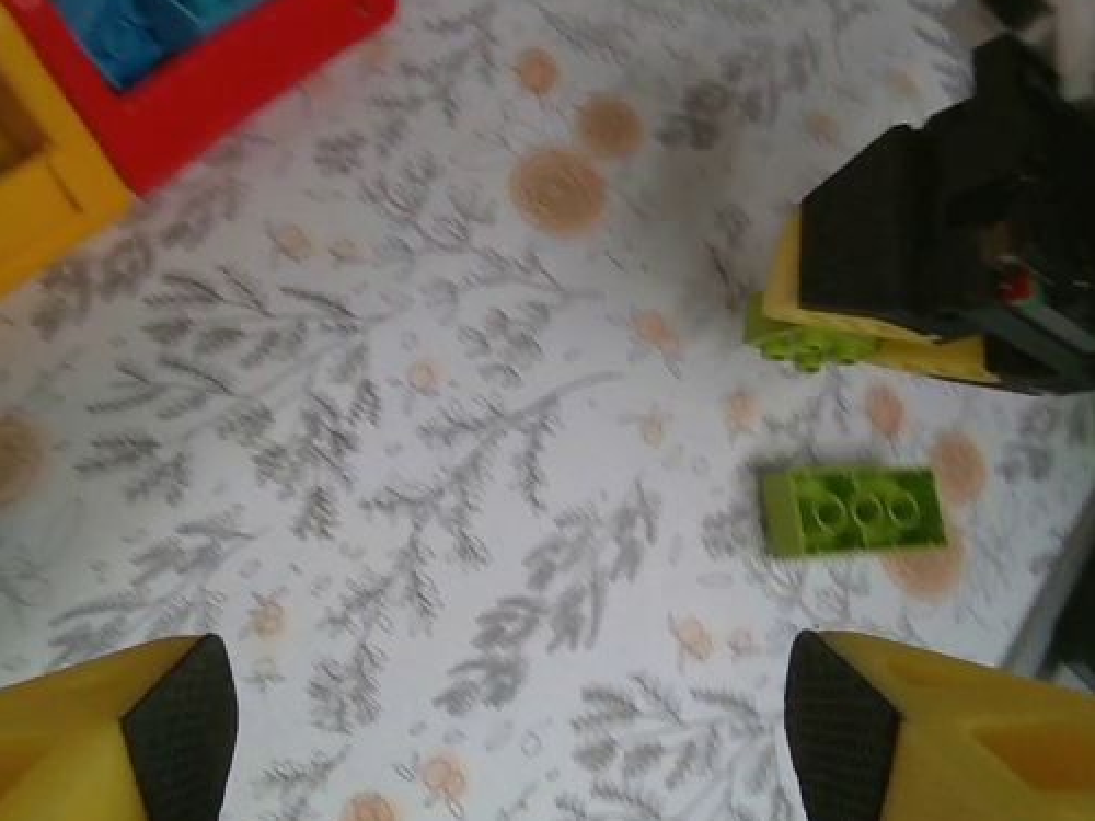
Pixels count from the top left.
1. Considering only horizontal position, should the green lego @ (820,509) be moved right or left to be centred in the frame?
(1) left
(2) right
1
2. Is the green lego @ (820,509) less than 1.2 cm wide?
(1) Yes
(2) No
2
